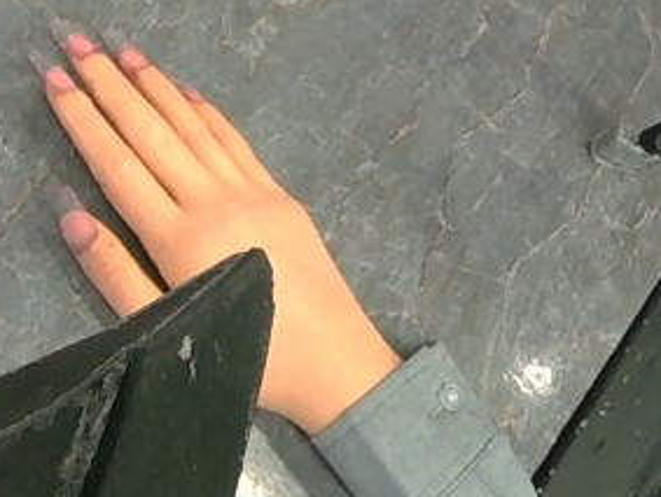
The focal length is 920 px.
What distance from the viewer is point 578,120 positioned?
0.52 m

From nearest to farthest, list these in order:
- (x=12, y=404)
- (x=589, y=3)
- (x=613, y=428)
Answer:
(x=12, y=404) < (x=613, y=428) < (x=589, y=3)

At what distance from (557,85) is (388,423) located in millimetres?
246

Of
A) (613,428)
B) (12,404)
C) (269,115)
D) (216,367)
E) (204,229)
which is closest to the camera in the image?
(12,404)

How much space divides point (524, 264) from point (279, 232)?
0.15 metres

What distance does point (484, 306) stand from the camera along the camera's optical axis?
1.512 feet

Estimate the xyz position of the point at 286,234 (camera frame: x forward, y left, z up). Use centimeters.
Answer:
(39.2, 1.7, 0.6)

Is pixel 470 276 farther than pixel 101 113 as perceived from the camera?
Yes

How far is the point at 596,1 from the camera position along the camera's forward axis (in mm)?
558

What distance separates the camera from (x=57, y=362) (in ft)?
0.34

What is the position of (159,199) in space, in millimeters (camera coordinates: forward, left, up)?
(376, 65, 20)

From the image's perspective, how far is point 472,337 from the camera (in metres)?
0.45

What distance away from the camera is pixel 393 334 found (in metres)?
0.43

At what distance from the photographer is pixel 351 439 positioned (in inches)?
14.72

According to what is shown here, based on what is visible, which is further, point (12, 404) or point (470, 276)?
point (470, 276)

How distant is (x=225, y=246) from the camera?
375 mm

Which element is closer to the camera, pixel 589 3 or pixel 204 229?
pixel 204 229

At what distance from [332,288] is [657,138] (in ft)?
0.68

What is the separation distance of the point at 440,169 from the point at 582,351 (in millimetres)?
123

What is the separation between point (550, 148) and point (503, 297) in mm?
98

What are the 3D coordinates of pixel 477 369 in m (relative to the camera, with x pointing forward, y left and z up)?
(0.450, -0.072, -0.059)

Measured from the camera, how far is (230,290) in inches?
5.23
